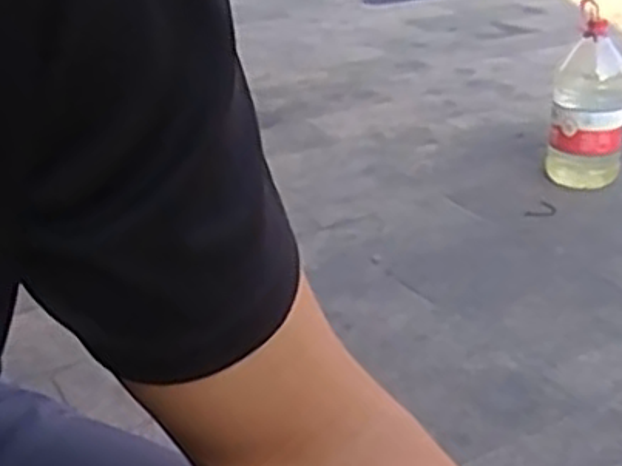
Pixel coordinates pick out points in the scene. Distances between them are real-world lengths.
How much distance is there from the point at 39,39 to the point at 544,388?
1088mm

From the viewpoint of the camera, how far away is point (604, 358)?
1.25m

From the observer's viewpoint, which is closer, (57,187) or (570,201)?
(57,187)

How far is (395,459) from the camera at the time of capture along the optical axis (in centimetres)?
32.2

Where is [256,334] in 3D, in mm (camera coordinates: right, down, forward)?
(-17, 32, 287)

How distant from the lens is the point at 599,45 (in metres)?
1.65

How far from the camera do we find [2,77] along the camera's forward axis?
0.717 ft

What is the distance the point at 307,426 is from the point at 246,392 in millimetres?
31

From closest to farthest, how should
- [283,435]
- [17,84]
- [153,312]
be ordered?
[17,84], [153,312], [283,435]

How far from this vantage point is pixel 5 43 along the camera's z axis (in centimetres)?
21.6

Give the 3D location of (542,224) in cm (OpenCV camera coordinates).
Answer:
(42.6, -1.6, 164.0)

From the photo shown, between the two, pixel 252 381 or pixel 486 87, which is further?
pixel 486 87

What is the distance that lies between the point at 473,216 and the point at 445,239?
0.08 meters

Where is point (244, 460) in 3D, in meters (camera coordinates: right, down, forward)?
(-0.023, 0.079, 0.313)

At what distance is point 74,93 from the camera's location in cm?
22.7

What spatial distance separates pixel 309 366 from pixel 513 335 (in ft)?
3.36

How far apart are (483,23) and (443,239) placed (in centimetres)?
128.1

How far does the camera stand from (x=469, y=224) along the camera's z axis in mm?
1639

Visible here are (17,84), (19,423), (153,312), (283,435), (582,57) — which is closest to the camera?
(17,84)

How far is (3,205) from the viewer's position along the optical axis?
0.772 feet

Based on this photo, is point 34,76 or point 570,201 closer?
point 34,76

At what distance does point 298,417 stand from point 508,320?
105.8cm

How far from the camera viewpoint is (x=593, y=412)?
115.7 centimetres
